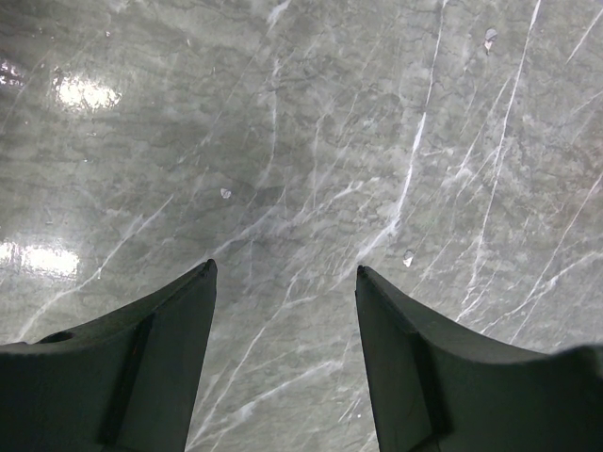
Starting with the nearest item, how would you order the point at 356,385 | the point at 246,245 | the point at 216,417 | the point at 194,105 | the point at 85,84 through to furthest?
the point at 85,84 < the point at 194,105 < the point at 246,245 < the point at 216,417 < the point at 356,385

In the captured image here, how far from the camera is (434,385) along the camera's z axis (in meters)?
0.063

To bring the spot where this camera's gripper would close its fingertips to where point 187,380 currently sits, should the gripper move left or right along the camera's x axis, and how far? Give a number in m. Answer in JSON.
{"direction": "left", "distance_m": 0.029}

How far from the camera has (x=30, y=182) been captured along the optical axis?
200 mm

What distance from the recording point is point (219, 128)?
0.769 ft

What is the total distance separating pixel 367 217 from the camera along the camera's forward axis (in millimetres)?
300

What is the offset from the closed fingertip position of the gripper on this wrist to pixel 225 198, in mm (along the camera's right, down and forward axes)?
(-44, -38, 98)

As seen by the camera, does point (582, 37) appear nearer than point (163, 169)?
No

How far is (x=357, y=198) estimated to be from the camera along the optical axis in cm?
29.1

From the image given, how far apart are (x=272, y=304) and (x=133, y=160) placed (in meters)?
0.142

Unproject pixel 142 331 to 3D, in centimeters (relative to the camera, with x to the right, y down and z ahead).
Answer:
(-3.6, 2.3, 8.3)

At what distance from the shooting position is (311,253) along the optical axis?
287mm

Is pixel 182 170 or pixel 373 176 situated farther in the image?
pixel 373 176

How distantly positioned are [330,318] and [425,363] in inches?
9.76

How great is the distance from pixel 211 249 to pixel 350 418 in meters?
0.225

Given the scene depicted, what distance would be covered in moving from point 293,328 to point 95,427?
237 mm

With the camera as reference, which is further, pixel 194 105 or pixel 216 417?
pixel 216 417

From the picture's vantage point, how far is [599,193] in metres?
0.430

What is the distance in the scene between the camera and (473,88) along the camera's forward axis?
311mm

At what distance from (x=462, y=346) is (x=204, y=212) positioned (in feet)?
0.656

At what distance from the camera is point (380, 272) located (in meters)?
0.321

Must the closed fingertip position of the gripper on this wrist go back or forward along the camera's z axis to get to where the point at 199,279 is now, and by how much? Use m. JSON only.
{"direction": "back", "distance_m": 0.024}

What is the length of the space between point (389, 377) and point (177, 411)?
0.200ft

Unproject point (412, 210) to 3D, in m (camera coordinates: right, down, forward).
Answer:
(0.097, -0.016, 0.318)

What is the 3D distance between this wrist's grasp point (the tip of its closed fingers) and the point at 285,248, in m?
0.127

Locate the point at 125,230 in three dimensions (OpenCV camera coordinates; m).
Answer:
(-0.108, 0.001, 0.227)

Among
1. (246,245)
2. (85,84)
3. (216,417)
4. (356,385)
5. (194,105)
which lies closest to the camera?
(85,84)
